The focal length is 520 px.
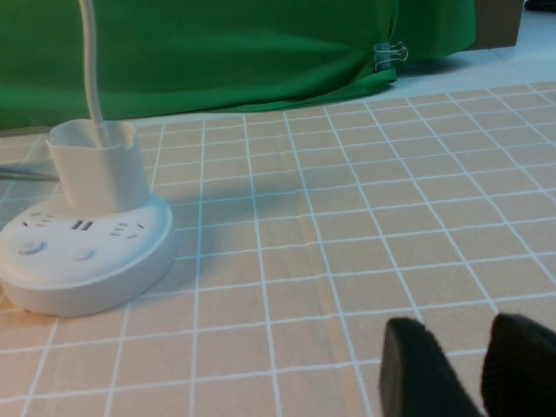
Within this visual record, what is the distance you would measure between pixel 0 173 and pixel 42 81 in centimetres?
13.2

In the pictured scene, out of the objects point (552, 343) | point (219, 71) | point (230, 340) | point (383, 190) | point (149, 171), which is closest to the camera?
point (552, 343)

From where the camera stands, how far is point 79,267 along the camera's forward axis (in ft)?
1.150

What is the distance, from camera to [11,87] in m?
0.591

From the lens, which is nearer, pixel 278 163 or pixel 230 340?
pixel 230 340

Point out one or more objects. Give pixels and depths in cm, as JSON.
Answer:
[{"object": "lamp", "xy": [83, 243], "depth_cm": 37.2}]

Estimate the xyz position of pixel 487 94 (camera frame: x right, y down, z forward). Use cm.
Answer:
(23.9, -13.0, 61.7)

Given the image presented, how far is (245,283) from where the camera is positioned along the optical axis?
0.375m

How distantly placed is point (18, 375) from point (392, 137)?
0.401m

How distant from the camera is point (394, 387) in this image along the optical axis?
0.341ft

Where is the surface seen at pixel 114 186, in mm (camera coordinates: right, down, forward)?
(-124, -17, 391)

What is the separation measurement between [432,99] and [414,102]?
0.021 m

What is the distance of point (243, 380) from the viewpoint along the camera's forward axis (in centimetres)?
30.7

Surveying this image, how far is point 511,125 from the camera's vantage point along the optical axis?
0.553 m

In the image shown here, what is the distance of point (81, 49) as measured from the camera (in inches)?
22.71

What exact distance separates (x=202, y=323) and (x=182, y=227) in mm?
113

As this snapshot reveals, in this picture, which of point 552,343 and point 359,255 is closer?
point 552,343

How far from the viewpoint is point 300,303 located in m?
0.357
